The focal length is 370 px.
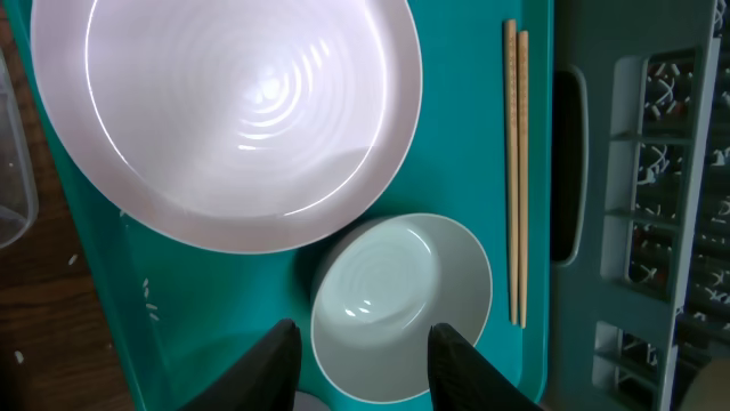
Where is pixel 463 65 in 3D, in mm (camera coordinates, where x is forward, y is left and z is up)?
(251, -66, 96)

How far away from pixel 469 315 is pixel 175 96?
0.710ft

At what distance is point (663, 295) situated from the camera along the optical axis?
9.41 inches

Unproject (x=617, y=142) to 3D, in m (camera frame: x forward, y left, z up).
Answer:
(0.245, -0.168, 0.043)

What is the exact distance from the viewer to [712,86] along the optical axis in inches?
7.86

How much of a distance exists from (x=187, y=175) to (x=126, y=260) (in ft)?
0.190

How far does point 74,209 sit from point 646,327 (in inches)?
13.74

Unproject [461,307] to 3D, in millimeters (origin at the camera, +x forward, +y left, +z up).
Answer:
(248, -64, -67)

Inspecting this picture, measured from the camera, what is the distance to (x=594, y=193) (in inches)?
10.48

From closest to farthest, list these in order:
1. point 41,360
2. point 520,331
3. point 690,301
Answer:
1. point 41,360
2. point 690,301
3. point 520,331

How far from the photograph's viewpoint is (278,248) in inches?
8.18

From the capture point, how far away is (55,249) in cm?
18.9

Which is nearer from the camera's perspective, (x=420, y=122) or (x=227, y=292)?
(x=227, y=292)

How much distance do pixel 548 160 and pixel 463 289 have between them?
0.399 ft

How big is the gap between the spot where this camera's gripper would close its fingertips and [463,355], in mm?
30

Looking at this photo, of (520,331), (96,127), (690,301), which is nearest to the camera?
(96,127)

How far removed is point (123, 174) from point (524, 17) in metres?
0.271

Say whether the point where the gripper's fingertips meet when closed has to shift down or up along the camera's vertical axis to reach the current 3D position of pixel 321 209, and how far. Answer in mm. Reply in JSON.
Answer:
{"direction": "up", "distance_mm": 32}

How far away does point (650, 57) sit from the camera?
0.219 m

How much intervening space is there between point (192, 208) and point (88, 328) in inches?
3.50

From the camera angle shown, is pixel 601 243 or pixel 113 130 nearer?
pixel 113 130

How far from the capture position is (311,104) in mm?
214

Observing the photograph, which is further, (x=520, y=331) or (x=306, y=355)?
(x=520, y=331)

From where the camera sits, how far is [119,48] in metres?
0.174

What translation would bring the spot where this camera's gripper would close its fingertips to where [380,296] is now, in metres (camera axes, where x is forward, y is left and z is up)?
(0.164, -0.011, -0.029)

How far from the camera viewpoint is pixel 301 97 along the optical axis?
212 millimetres

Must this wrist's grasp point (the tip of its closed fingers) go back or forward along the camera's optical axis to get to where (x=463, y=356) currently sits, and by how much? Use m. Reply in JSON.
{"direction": "back", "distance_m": 0.023}
